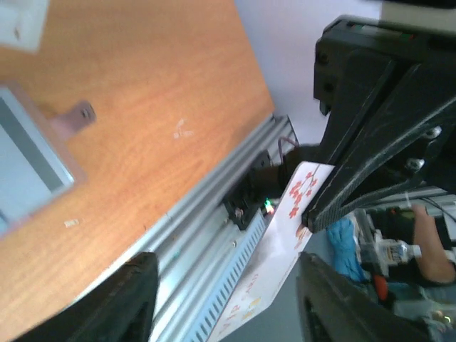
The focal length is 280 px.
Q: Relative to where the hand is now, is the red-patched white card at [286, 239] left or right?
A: Right.
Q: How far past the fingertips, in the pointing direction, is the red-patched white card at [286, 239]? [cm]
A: 1.6 cm.
